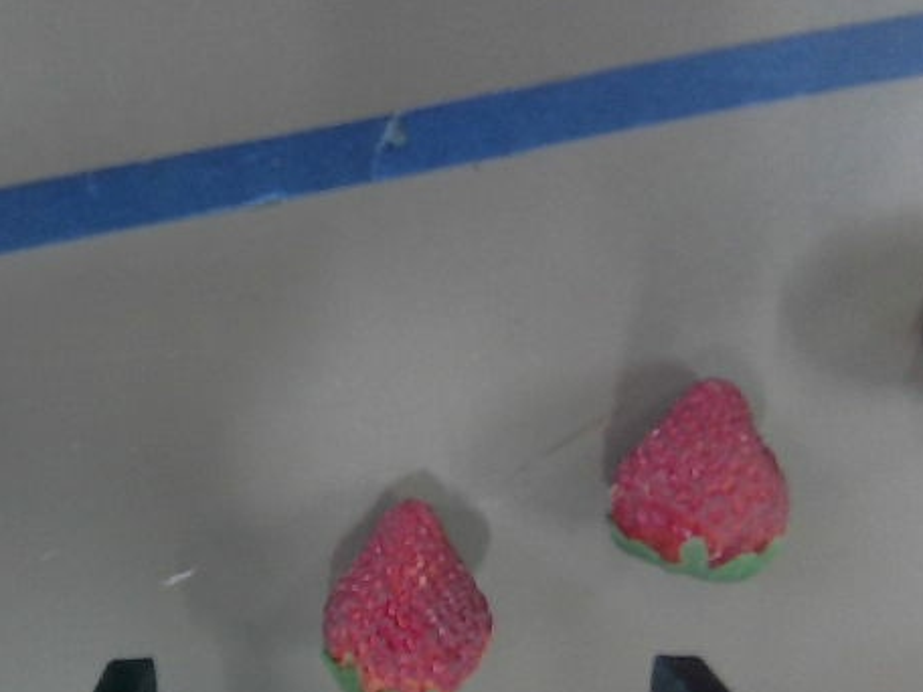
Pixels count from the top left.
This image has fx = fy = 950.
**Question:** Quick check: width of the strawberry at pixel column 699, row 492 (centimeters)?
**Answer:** 2.9 centimeters

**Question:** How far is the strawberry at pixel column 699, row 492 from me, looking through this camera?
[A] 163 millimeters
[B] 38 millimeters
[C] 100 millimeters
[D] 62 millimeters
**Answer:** [A]

